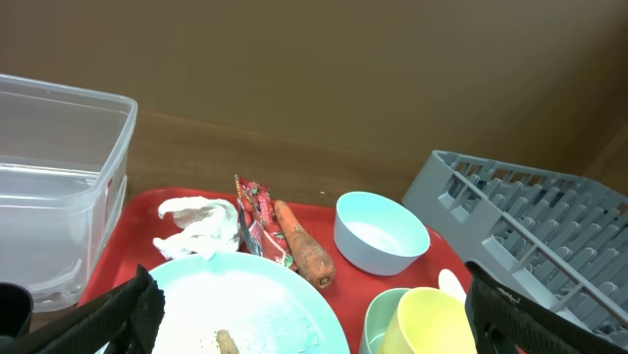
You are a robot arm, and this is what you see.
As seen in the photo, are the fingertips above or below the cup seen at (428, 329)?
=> above
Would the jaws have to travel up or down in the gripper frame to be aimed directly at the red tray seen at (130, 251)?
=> down
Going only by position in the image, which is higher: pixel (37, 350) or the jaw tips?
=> the jaw tips
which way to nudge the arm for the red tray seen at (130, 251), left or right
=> left
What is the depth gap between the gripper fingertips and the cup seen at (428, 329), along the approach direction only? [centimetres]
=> 9.8 cm
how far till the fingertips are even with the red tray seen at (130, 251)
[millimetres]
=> 165 mm
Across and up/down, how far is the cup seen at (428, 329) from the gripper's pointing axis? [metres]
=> 0.088 m to the right, 0.141 m down
